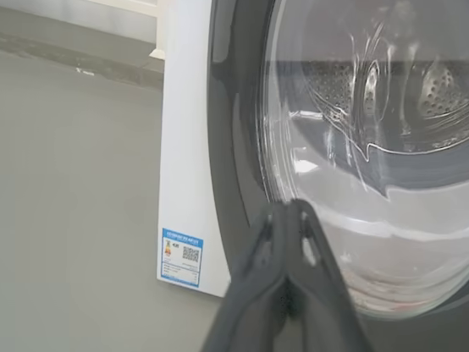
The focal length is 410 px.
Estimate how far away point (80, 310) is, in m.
0.59
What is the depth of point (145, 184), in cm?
85.0
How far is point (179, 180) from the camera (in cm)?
60.0
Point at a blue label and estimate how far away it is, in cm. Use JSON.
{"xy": [181, 258], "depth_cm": 66.4}
